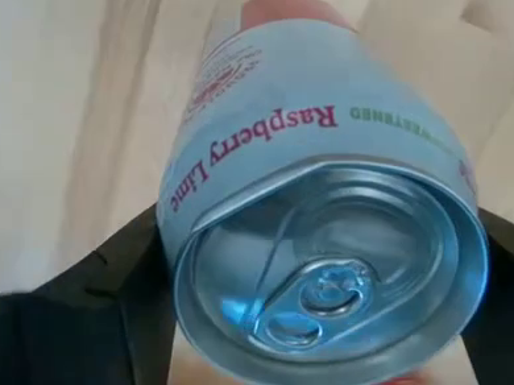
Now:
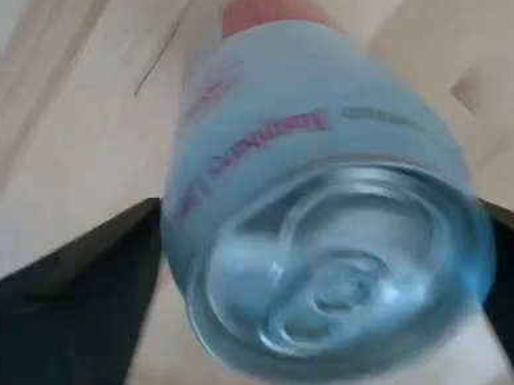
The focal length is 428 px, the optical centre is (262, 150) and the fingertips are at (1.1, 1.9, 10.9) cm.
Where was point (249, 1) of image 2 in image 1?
out of view
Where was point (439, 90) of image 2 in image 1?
[447, 19]
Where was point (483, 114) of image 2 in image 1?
[500, 31]
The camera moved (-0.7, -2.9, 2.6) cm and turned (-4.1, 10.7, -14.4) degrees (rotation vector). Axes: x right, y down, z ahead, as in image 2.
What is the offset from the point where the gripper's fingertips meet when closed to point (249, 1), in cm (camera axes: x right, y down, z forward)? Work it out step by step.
Same point in image 1: out of view, so can't triangulate
Depth by eye ≈ 14.6 cm
Right of the camera = (x − centre x) × depth / focal length = (249 − 262) × 14.6 / 428 = -0.4 cm
Down from the camera = (y − centre y) × depth / focal length = (1 − 150) × 14.6 / 428 = -5.1 cm
From the fingertips = (right, down, depth) − fingertips = (-0.4, -5.1, 14.6) − (1.1, 1.9, 10.9) = (-1.5, -7.0, 3.7) cm
Would closing now pinch that exact spot? no
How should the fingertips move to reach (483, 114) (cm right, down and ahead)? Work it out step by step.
Same point in image 1: (500, 31)
Lens distortion: small
Without the rotation = (500, 31) rotated by (4.1, -10.7, 14.4) degrees = (431, 59)
Parallax in y = 59 − 114 = -55 px
Pixels from centre = 59 − 150 = -91 px
Depth = (focal length × move down − pixels from centre × move ahead) / parallax = (428 × (-2.9) − (-91) × 2.6) / (-55) = (-1241.2 − (-236.6)) / (-55) = -1004.6 / (-55) = 18.3 cm
Right of the camera = (x − centre x) × depth / focal length = (483 − 262) × 18.3 / 428 = 9.4 cm
Down from the camera = (y − centre y) × depth / focal length = (114 − 150) × 18.3 / 428 = -1.5 cm
From the fingertips = (right, down, depth) − fingertips = (9.4, -1.5, 18.3) − (1.1, 1.9, 10.9) = (8.3, -3.4, 7.4) cm
Would closing now pinch that exact spot? no
